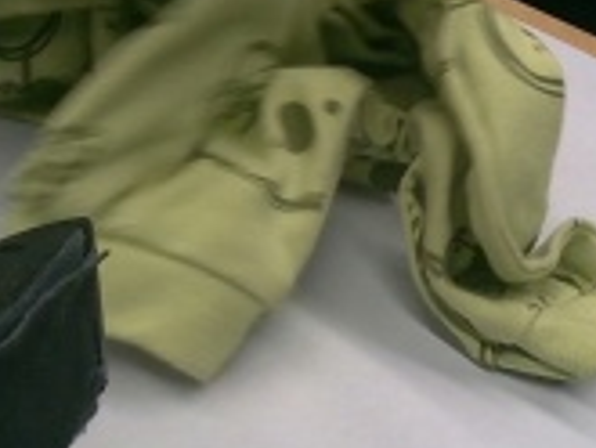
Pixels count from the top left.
**Question:** Work out how far the point at 142,341 is from the camera's viewpoint. Answer in a sentence.
**Answer:** From the viewpoint of this photo, the point at 142,341 is 18.4 centimeters away.

**Question:** I want to know how far the point at 142,341 is from the point at 229,23. Answer in a sentence.
**Answer:** The real-world distance between the point at 142,341 and the point at 229,23 is approximately 8.9 centimeters.

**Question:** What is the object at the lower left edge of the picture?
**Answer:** It is a dark, blocky object with a frayed-looking edge, apparently part of the gripper.

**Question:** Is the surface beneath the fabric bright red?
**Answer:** No, the surface beneath the fabric is a pale whitish-grey.

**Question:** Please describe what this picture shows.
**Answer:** A crumpled yellow-green fabric item with dark printed markings lies on a pale surface, with a dark object visible at the left edge.

**Question:** Say the depth of the point seen at 312,81. Answer in a sentence.
**Answer:** The distance between the camera and the point seen at 312,81 comes out to 22.2 centimeters.

**Question:** What depth would a depth sensor at the camera report for the point at 207,117? Answer in a sentence.
**Answer:** The range from the camera to the point at 207,117 is 21.8 centimeters.

